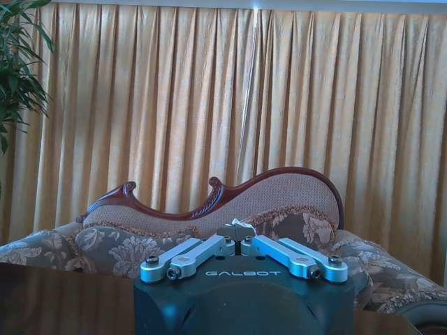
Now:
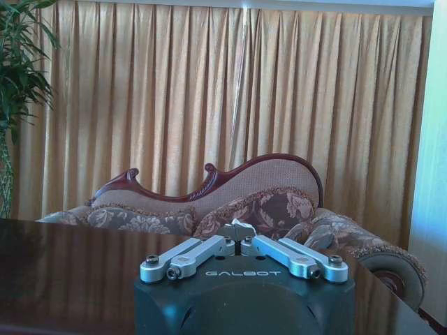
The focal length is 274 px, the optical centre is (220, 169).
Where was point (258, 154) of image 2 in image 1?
[269, 167]
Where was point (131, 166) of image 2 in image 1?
[129, 178]
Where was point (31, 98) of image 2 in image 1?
[25, 104]
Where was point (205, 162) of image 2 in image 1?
[210, 175]
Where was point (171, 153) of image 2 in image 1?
[173, 165]
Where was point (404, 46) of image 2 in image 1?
[433, 48]
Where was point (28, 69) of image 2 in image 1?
[21, 73]
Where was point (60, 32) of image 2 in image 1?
[60, 35]
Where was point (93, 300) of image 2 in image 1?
out of view
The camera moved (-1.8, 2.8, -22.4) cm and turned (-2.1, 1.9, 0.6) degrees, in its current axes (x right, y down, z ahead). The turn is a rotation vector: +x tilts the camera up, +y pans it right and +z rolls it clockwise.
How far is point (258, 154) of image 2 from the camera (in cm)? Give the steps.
Same point in image 1: (269, 167)
Lens distortion: small
Corrected for the turn = (269, 167) rotated by (2.1, -1.9, -0.6) degrees = (260, 157)
Parallax in y = 157 - 154 = 3 px, too small to triangulate
Depth ≈ 247.1 cm
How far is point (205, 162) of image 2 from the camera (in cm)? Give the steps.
Same point in image 1: (210, 175)
Lens distortion: small
Corrected for the turn = (210, 175) rotated by (2.1, -1.9, -0.6) degrees = (201, 165)
Parallax in x = 201 - 205 = -4 px, too small to triangulate
Depth ≈ 248.1 cm
